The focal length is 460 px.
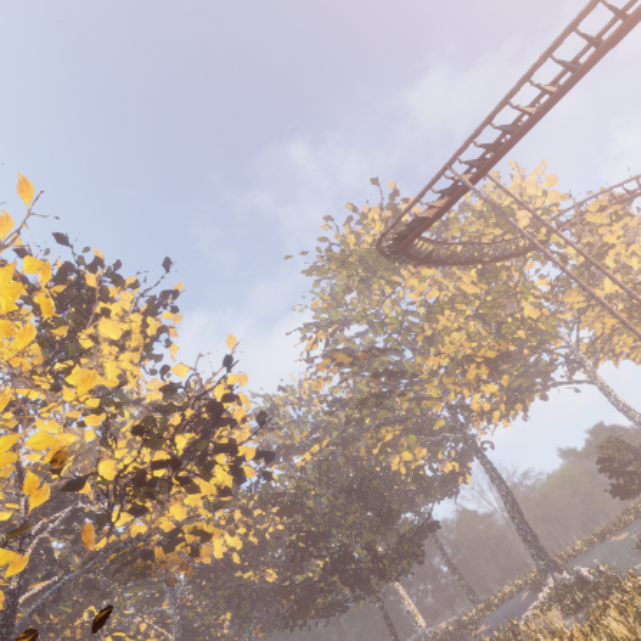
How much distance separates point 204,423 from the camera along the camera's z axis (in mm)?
25954

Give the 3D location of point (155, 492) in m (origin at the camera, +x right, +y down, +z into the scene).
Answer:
(-7.06, 7.33, 20.31)

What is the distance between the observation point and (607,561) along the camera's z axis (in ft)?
120

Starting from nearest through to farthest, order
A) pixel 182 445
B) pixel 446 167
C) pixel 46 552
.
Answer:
pixel 446 167 → pixel 182 445 → pixel 46 552

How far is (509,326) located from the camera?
127 ft

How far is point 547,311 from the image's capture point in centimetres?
3755

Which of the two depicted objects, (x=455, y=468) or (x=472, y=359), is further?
(x=455, y=468)

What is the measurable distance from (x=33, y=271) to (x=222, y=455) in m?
18.2

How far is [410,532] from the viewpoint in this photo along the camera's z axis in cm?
4018

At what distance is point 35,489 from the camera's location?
849cm

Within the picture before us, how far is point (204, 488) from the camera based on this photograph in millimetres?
24855

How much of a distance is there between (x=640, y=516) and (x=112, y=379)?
4466cm

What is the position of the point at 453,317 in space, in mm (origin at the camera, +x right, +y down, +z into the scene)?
(11010, -376, 37489)

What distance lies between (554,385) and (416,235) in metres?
27.9

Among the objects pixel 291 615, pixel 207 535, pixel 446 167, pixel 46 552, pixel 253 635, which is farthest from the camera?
pixel 253 635

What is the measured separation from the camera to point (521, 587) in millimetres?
46250

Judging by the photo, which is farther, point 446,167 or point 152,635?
point 152,635

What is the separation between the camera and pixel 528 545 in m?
40.0

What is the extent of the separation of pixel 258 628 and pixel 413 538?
76.0 feet

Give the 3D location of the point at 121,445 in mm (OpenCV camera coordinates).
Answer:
(-10185, 6305, 24100)

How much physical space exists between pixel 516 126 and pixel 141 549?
27.5 m

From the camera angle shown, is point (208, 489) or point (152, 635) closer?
point (208, 489)

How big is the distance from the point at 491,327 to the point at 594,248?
11.7 meters
